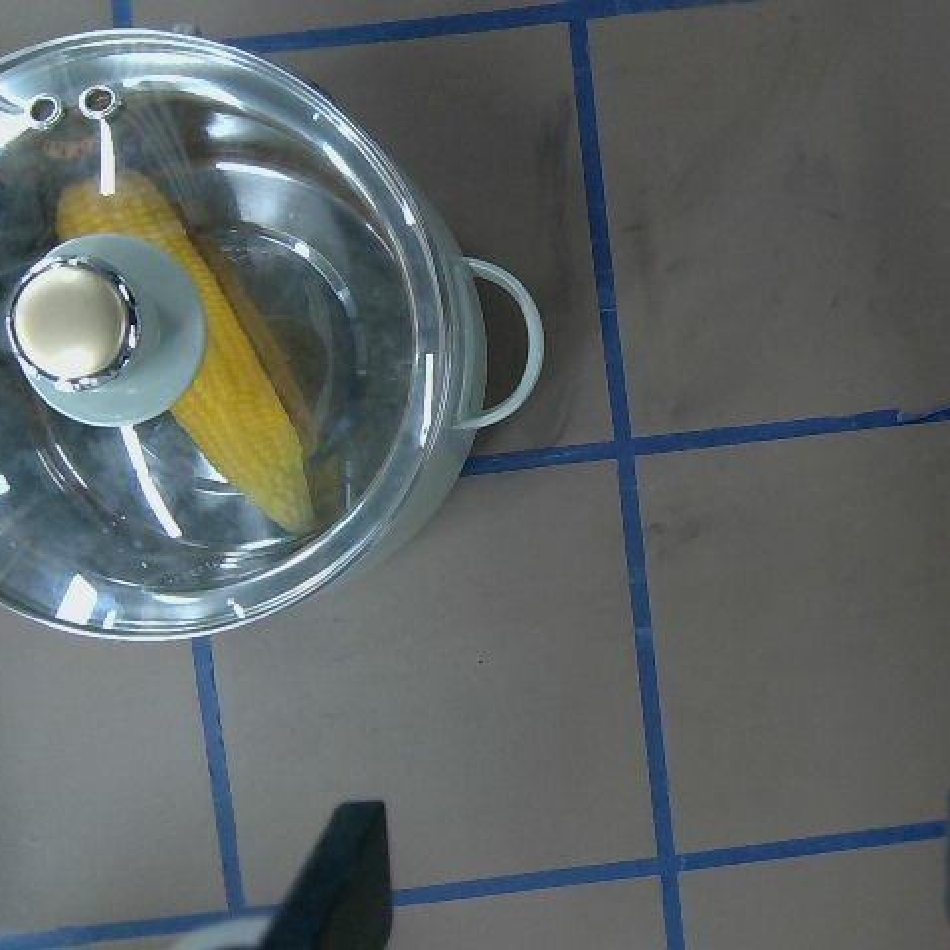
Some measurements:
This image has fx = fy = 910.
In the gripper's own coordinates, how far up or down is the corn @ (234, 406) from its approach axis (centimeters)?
It's 6.6 centimeters up in the gripper's frame.
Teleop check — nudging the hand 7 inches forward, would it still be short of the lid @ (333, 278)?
yes
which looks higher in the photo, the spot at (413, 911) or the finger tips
The finger tips are higher in the photo.
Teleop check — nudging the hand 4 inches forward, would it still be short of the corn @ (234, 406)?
yes
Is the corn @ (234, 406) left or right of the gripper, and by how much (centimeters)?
It comes to 17.0 centimeters left.
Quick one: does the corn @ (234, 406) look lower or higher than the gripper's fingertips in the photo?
The corn @ (234, 406) is higher in the photo.
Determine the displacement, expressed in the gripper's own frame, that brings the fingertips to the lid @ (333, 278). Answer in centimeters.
Move the gripper 13.3 centimeters left, 12.5 centimeters up and 27.6 centimeters forward.
